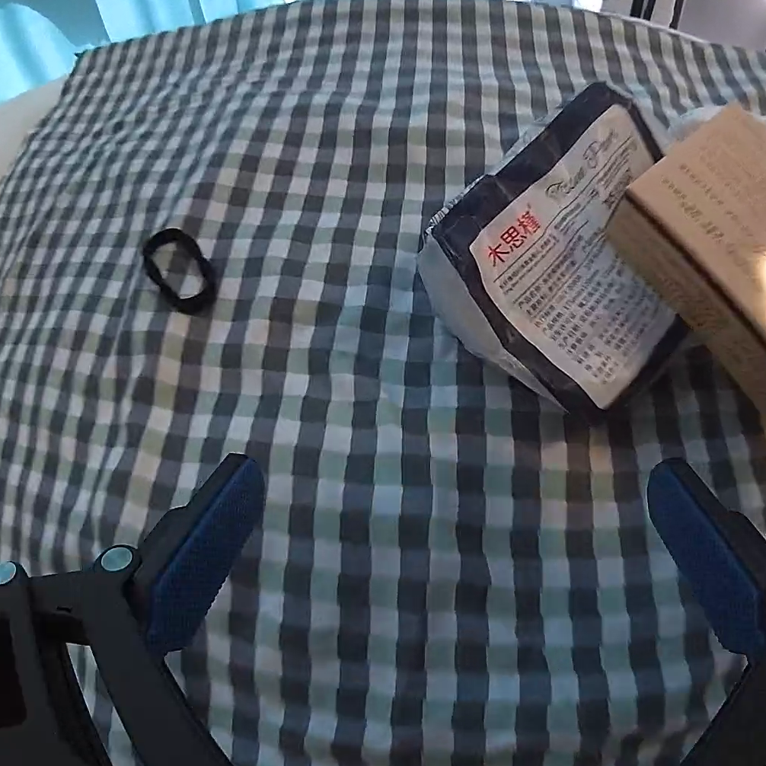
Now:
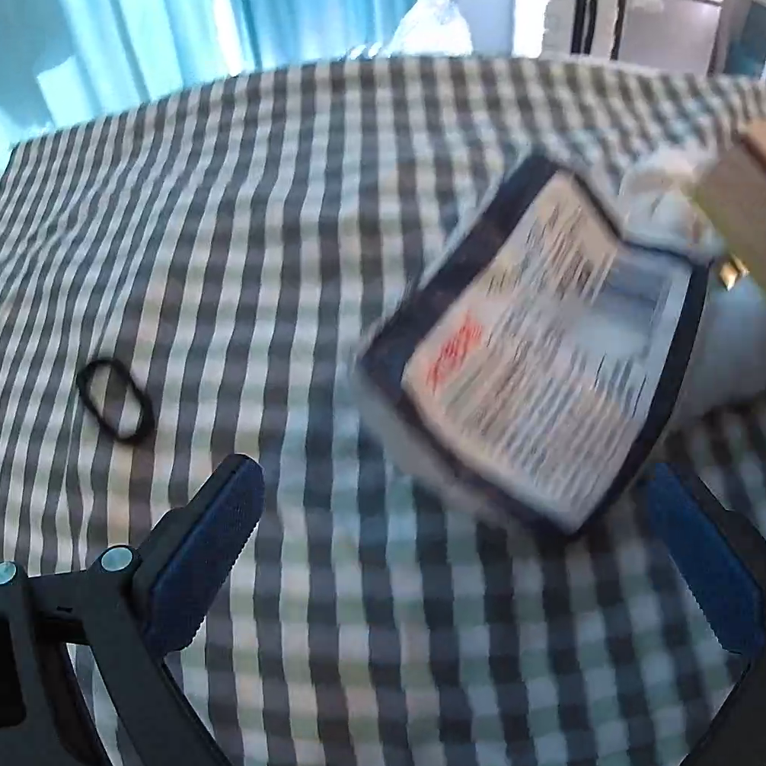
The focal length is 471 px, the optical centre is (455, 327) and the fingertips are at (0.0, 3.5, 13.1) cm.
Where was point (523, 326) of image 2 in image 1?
[575, 225]
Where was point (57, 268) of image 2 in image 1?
[123, 159]
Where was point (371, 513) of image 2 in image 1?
[416, 383]
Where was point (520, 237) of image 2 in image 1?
[578, 152]
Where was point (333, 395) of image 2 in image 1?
[391, 276]
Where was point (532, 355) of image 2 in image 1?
[580, 250]
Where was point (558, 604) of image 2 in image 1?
[579, 486]
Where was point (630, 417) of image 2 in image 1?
[660, 317]
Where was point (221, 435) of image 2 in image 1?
[281, 305]
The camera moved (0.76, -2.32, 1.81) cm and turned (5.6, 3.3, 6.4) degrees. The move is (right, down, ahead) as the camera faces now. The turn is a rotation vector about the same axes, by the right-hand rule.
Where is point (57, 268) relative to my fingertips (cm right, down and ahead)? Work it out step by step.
Match in image 1: (123, 159)
Lens distortion: too large to triangulate
Depth by eye ≈ 19.8 cm
Right of the camera ≈ -23.0 cm
Down from the camera ≈ -3.4 cm
From the fingertips = (right, down, depth) - fingertips = (-23.0, -3.4, 19.8) - (0.0, 3.5, 13.1) = (-23.0, -6.9, 6.7) cm
Would the fingertips close on that exact spot? no
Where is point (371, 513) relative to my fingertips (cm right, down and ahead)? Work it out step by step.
Match in image 1: (416, 383)
Lens distortion: too large to triangulate
Depth by eye ≈ 14.3 cm
Right of the camera ≈ -2.7 cm
Down from the camera ≈ 6.0 cm
From the fingertips = (right, down, depth) - fingertips = (-2.7, 6.0, 14.3) - (0.0, 3.5, 13.1) = (-2.7, 2.5, 1.2) cm
Would the fingertips close on that exact spot? no
